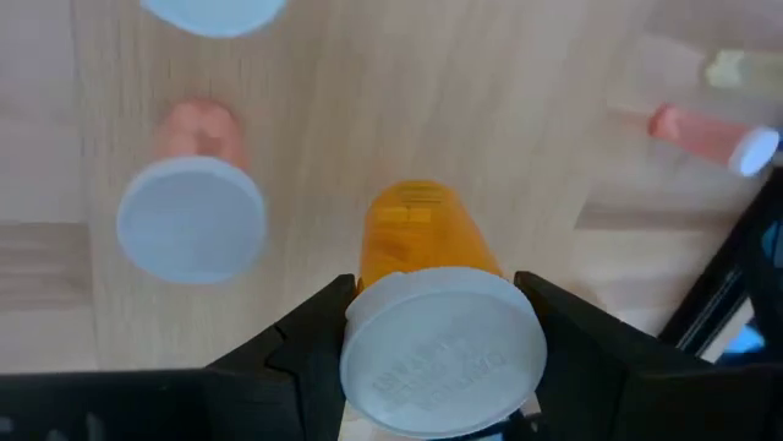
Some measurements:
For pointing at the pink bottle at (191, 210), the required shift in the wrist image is up.
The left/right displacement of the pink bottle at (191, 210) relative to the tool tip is 1.9 in to the left.
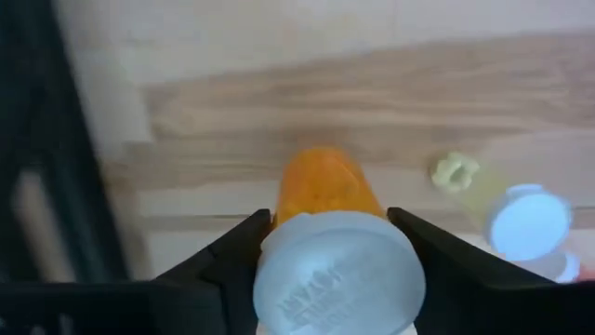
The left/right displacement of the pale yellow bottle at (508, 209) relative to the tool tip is 2.4 in to the right.
